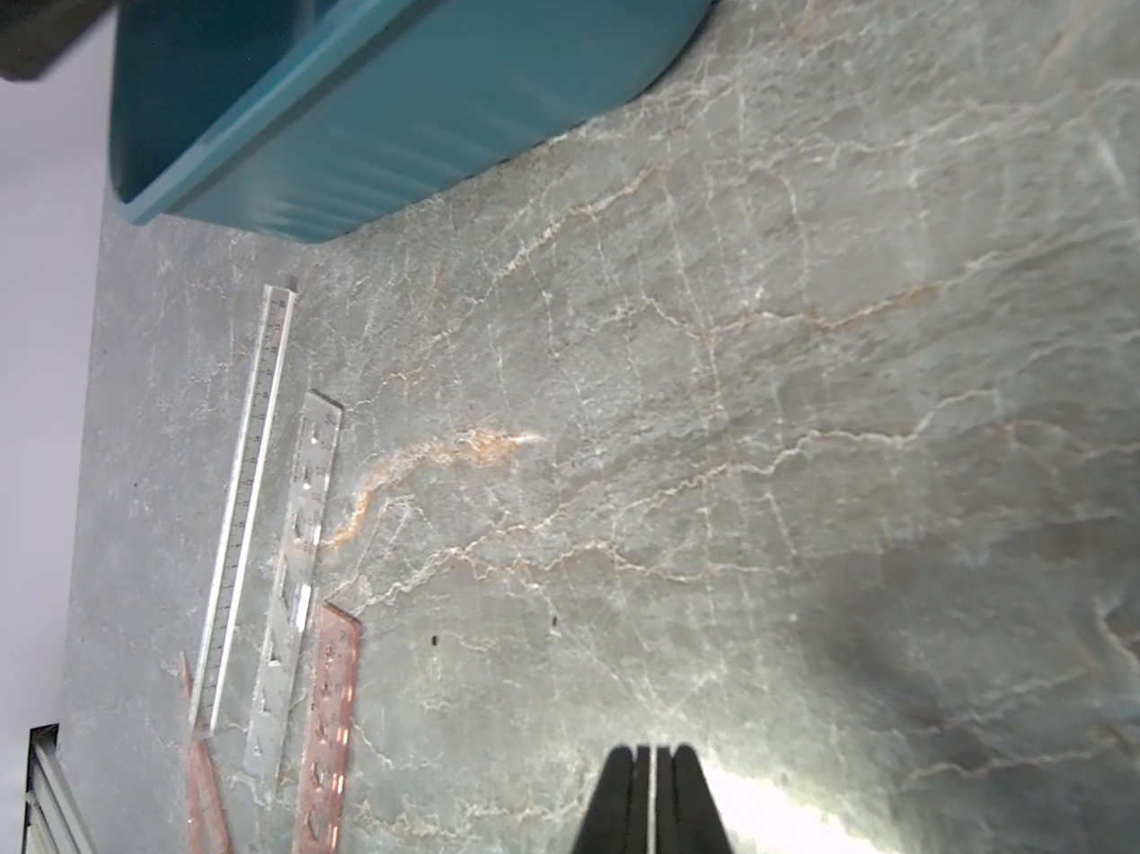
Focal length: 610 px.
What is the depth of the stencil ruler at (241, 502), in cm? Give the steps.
Physical size ≈ 21.7 cm
Opposite edges: (200, 735), (280, 287)
Size in the image = √((280 - 200)² + (735 - 287)²) = 455 px
Distance = focal length × physical size / size in the image = 610 × 21.7 / 455 = 29.1 cm
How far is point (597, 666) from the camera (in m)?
0.150
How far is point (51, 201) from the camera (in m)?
0.516
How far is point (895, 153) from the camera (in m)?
0.113
